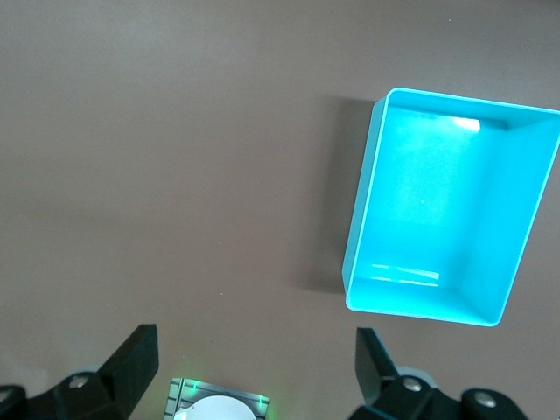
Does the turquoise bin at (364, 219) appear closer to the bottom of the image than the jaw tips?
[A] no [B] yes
A
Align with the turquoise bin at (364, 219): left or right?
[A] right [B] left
A
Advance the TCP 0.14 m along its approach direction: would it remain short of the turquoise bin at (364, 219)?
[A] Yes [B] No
A
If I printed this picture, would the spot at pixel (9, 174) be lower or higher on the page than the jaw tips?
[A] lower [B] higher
B
